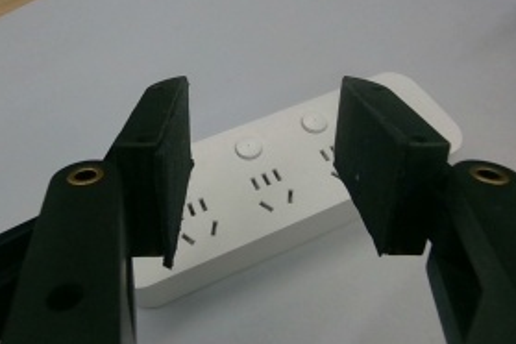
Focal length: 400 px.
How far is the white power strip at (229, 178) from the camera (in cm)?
22.3
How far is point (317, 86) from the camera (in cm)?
29.7
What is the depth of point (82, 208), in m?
0.064
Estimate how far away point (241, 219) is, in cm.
20.5
